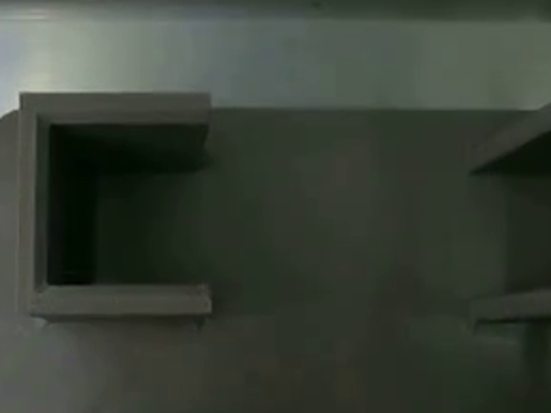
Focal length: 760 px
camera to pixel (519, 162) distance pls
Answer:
Approx. 16.9 centimetres
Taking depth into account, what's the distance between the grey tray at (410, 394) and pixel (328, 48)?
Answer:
Approx. 8.1 centimetres
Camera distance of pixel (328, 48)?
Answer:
Approx. 18.3 centimetres
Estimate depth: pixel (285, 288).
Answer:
Approx. 16.7 centimetres
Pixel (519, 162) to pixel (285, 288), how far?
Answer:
Approx. 5.5 centimetres
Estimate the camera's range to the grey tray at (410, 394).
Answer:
Approx. 16.7 centimetres
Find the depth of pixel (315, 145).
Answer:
Approx. 17.3 centimetres
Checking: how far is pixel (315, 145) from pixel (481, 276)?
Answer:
Approx. 4.6 centimetres
